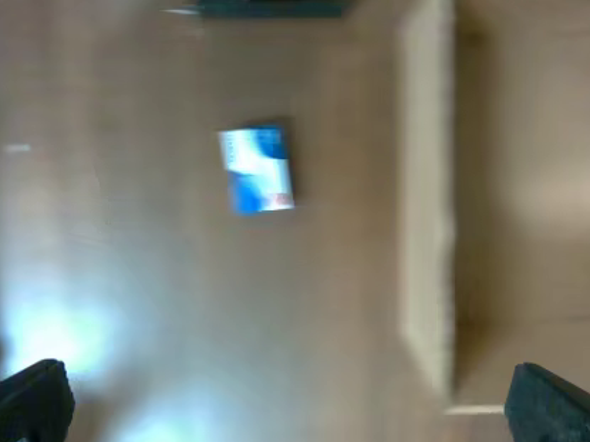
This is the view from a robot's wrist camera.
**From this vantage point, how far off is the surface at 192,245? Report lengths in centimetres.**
30.5 centimetres

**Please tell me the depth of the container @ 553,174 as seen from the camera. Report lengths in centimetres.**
29.3 centimetres

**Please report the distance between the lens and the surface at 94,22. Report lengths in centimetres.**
28.7 centimetres

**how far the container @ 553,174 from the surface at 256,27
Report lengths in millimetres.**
210 millimetres

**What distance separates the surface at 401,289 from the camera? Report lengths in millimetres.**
306 millimetres

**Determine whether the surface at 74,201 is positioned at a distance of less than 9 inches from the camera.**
No

